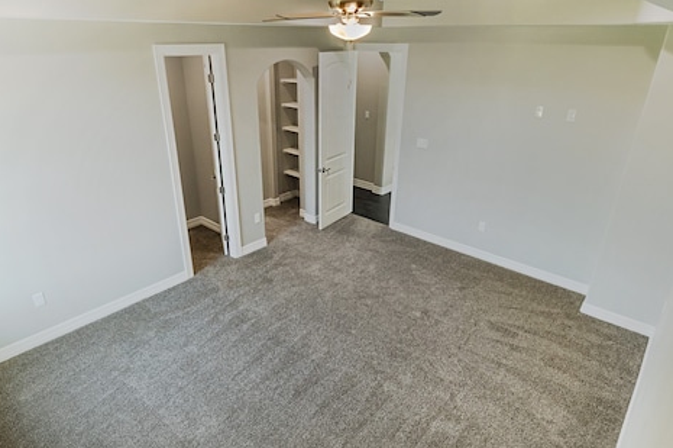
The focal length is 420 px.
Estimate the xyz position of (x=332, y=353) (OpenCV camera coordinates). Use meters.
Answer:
(-0.04, 1.08, 3.53)

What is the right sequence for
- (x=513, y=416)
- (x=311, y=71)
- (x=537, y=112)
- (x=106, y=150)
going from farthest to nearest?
(x=311, y=71) > (x=537, y=112) > (x=106, y=150) > (x=513, y=416)

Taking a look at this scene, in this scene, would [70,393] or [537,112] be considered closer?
[70,393]

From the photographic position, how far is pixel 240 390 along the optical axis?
3.12m

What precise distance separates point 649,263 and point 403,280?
7.06 ft

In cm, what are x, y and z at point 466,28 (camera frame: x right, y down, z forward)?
(133, -200, 441)

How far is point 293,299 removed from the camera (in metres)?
4.23

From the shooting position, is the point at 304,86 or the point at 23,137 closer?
the point at 23,137

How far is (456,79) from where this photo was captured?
4.64 metres

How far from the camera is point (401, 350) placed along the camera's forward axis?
3586 mm

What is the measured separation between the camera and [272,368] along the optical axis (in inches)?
131

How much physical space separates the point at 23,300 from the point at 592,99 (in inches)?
205

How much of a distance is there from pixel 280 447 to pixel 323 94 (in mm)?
3854

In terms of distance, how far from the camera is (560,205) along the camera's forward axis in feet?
14.2

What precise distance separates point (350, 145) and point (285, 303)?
266 cm

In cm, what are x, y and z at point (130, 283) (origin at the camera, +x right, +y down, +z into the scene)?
(-202, 58, 405)

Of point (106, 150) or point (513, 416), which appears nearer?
point (513, 416)

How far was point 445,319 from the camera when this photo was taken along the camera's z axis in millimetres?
3990

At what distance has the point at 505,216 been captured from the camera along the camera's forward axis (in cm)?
473

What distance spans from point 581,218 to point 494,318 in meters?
1.33

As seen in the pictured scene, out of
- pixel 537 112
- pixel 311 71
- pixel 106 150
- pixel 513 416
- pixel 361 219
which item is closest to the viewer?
pixel 513 416

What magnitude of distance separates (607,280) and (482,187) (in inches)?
59.3

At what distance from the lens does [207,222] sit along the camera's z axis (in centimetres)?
579
